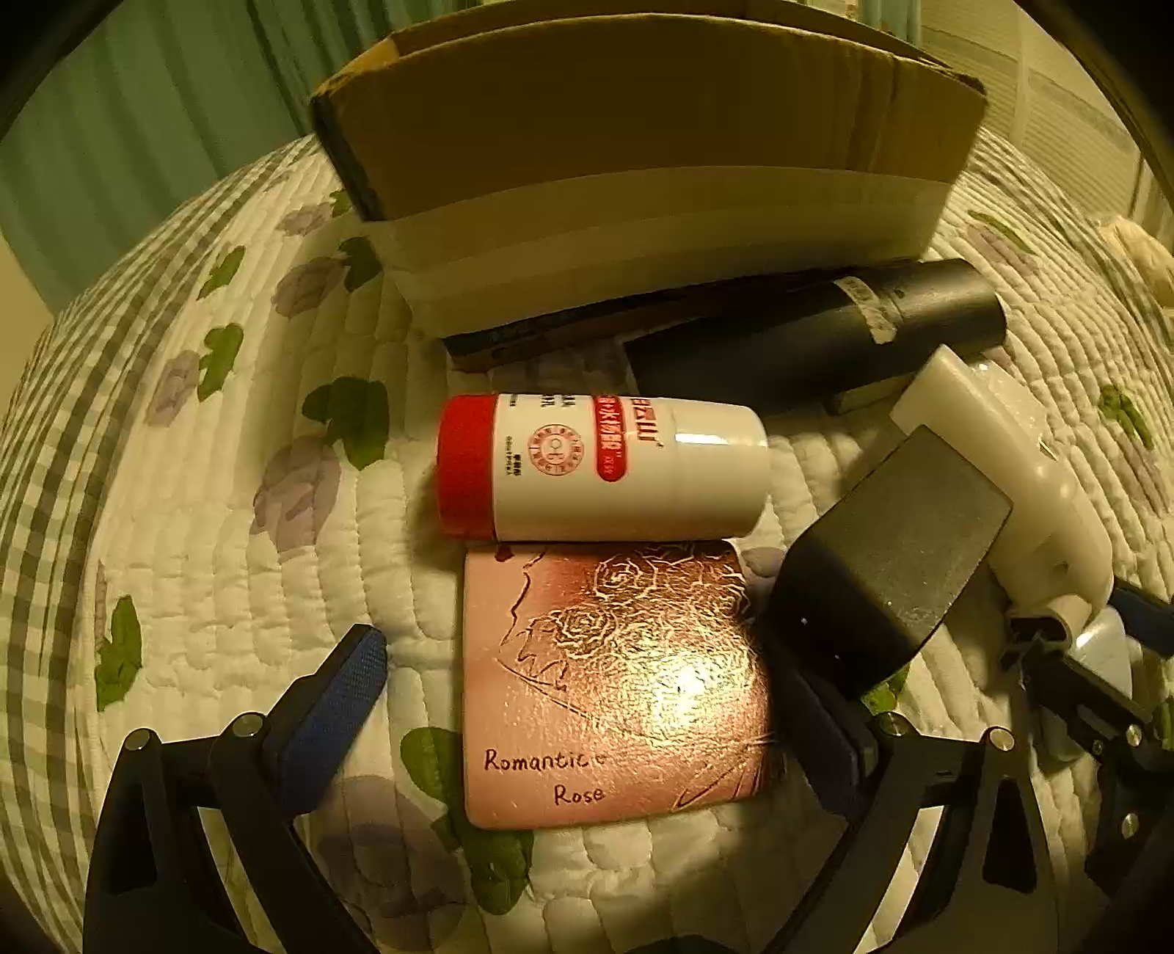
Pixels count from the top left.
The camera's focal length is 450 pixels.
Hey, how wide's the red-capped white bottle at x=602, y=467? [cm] 3.3 centimetres
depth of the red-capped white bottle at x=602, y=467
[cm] 9.5 centimetres
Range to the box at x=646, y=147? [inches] 3.2 inches
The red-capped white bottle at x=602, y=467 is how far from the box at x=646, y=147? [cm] 7.9 centimetres
